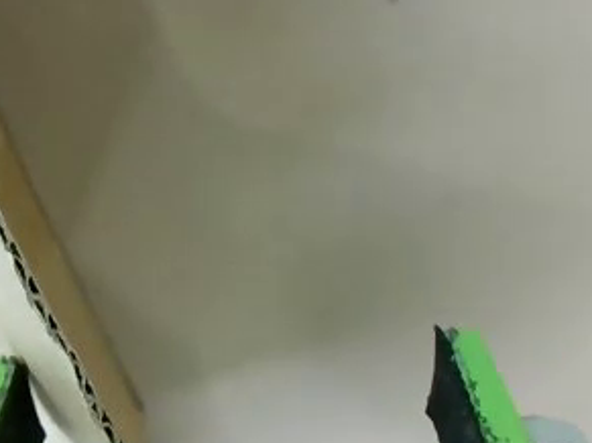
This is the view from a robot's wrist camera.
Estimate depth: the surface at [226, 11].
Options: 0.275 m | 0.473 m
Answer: 0.275 m
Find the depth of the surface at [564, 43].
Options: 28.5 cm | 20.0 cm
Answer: 28.5 cm
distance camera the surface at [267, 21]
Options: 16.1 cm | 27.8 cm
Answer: 27.8 cm
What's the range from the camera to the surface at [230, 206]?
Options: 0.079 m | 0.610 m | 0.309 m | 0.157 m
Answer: 0.309 m
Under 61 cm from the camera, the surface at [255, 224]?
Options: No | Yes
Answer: Yes
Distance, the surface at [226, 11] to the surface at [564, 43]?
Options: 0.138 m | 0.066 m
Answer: 0.138 m
